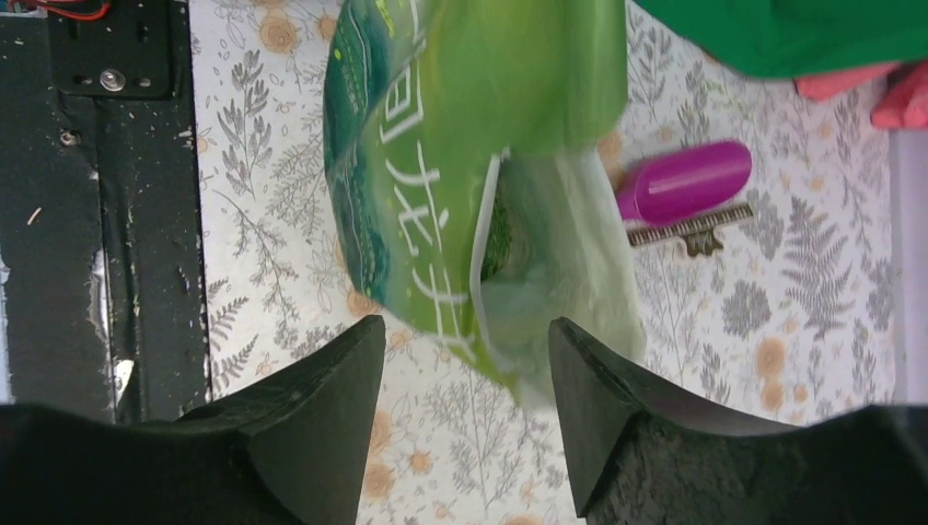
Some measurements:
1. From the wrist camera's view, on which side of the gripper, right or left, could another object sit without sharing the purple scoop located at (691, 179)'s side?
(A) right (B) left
(B)
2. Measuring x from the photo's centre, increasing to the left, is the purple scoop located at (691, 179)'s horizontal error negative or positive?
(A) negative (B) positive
(A)
